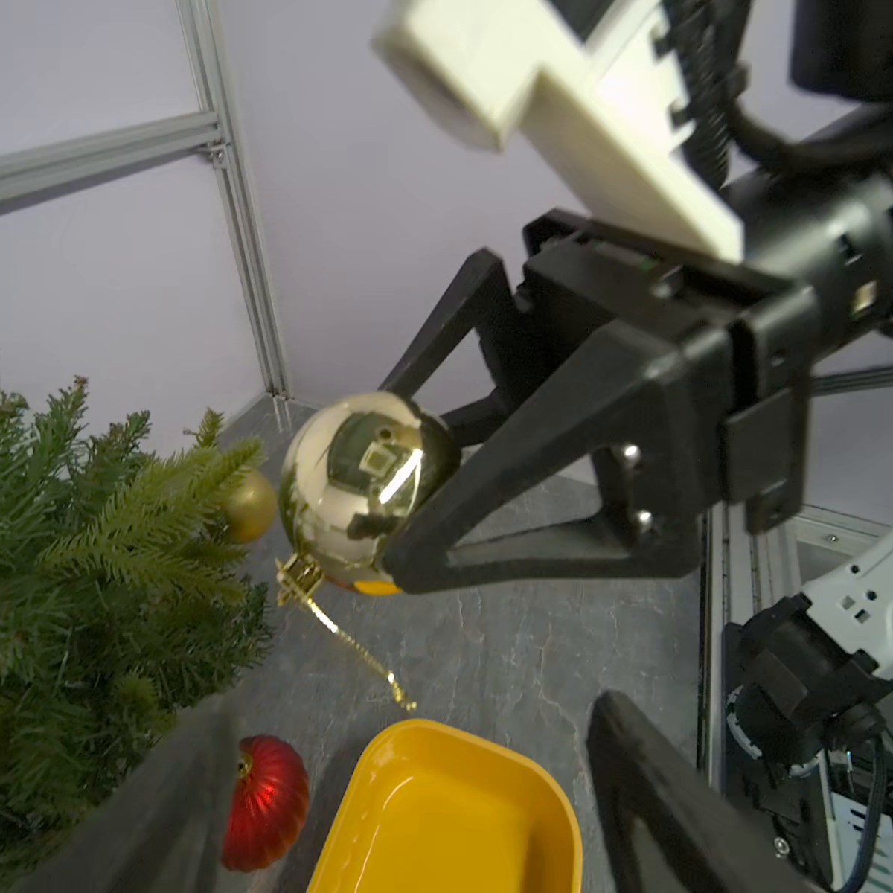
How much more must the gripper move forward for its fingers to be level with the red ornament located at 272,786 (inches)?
3.7 in in the pointing direction.

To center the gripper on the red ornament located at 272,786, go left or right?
Left, as far as I can tell.

